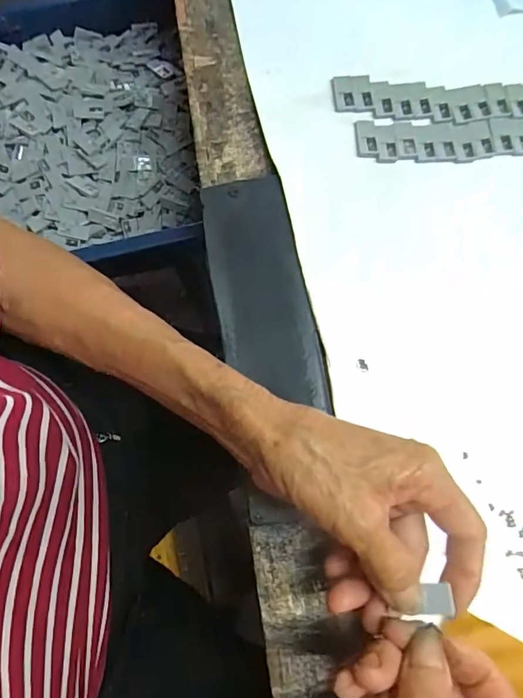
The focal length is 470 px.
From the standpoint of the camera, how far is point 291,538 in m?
0.270

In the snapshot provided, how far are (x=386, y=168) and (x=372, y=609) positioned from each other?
0.888 ft

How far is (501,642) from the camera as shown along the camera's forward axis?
0.832ft

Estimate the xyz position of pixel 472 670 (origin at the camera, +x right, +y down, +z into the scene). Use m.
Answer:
(0.089, 0.135, 0.195)

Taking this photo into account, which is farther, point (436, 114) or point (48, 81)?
point (48, 81)

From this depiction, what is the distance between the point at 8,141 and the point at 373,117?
35.4 centimetres

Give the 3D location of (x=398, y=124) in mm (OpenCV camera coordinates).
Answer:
(96, -157, 330)

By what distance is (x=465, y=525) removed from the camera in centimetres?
20.4

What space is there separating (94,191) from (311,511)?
1.248 ft

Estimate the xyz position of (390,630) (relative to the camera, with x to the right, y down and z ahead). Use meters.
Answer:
(0.057, 0.125, 0.205)

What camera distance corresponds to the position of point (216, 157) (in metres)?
0.327

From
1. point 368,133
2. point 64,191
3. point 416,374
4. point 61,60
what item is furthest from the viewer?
point 61,60

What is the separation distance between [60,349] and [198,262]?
0.199 meters

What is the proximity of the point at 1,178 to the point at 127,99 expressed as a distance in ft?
0.489

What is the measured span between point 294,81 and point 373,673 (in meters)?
0.358

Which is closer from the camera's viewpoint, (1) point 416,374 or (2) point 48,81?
(1) point 416,374

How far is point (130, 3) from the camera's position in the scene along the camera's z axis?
50.9 cm

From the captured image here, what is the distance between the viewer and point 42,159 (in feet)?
1.481

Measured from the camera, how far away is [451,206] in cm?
31.9

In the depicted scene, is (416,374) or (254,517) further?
(416,374)

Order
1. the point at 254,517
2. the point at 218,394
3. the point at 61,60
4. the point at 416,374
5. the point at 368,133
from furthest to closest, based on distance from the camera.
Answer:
the point at 61,60 → the point at 368,133 → the point at 416,374 → the point at 254,517 → the point at 218,394

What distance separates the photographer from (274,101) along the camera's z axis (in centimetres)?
33.8

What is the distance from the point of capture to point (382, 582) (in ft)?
0.639
